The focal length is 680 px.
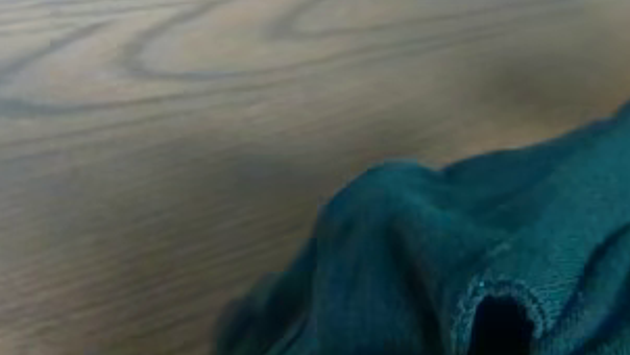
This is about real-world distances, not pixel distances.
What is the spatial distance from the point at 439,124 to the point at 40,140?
0.842ft

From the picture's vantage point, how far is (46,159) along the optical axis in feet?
1.438

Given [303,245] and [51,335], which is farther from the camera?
[303,245]

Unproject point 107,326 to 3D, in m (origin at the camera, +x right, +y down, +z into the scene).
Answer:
(-0.107, 0.079, 0.388)

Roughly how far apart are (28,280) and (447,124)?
11.12 inches

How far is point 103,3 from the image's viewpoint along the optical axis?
0.511 m

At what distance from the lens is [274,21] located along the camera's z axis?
52.5 centimetres

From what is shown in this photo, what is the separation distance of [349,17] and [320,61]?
0.055 m

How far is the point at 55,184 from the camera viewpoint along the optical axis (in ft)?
1.412

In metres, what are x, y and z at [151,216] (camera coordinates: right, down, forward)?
(-0.093, 0.023, 0.427)

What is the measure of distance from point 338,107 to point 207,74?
0.300 ft

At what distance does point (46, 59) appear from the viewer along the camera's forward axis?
47.8cm

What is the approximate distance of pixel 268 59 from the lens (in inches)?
19.85

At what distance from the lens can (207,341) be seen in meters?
0.389

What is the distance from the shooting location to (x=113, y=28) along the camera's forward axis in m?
0.500

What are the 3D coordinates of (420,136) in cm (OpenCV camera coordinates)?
(7.7, -2.9, 48.5)

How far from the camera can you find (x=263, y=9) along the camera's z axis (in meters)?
0.530

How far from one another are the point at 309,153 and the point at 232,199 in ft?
0.201

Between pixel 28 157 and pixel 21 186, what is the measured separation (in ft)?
0.066
